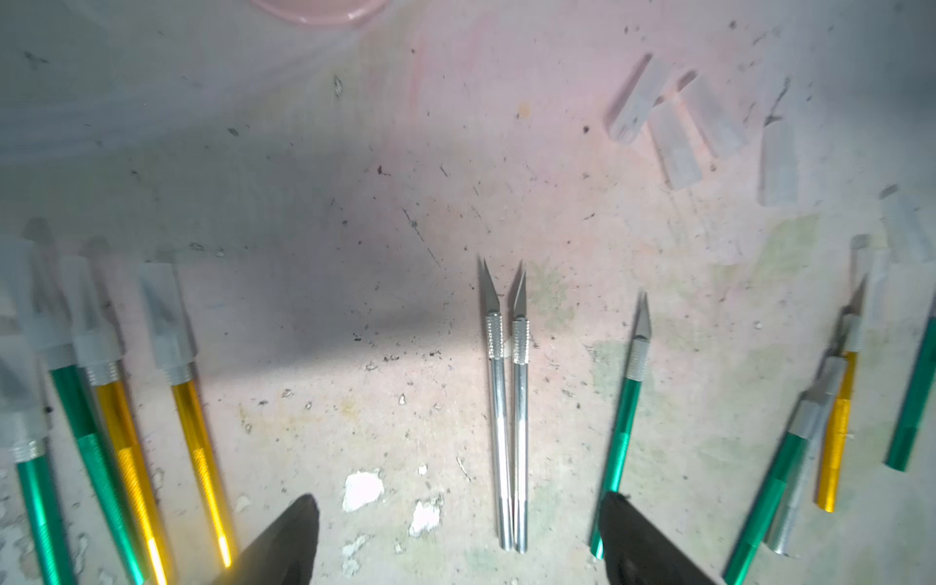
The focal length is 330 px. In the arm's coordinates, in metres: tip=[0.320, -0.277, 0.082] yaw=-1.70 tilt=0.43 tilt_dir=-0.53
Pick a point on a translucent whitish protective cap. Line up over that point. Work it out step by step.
Translucent whitish protective cap: pixel (95, 340)
Going straight down, the gripper lands at: (434, 411)
Offset right in the picture ~ -0.139 m
Offset up in the picture ~ 0.037 m
Picture right, in the arm's axes = (cos(yaw), sin(yaw)) = (cos(-1.70), sin(-1.70)) = (-0.129, -0.992)
Picture up, in the arm's axes = (-sin(yaw), cos(yaw)) = (0.992, -0.129)
Move = offset right * picture right + offset up * picture up = -0.139 * (-0.129, -0.992) + 0.037 * (0.992, -0.129) = (0.055, 0.133) m
New position = tip + move = (0.320, -0.277) + (0.055, 0.133) = (0.375, -0.144) m
Length of the move = sqrt(0.055**2 + 0.133**2) = 0.144 m
Lined up before moving (within 0.02 m)? 0.144 >= 0.02, so no
